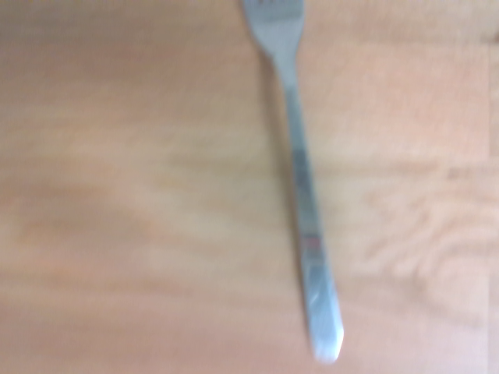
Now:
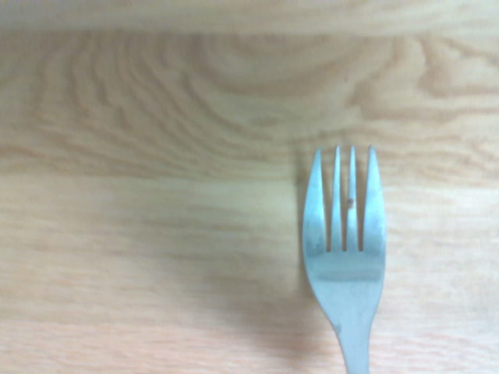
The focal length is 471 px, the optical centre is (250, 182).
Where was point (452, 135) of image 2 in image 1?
out of view
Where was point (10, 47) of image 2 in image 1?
out of view
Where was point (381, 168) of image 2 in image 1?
out of view
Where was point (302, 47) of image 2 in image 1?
out of view
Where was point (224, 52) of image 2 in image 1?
out of view
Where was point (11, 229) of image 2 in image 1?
out of view
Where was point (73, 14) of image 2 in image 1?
out of view
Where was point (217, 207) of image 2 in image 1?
out of view
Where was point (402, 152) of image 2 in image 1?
out of view
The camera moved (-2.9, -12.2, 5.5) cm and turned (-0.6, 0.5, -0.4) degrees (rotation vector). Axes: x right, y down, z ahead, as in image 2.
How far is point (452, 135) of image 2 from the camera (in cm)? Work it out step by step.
Same point in image 1: out of view, so can't triangulate
Depth ≈ 17.5 cm
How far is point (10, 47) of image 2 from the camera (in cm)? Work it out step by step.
Same point in image 1: out of view, so can't triangulate
Depth ≈ 17.8 cm
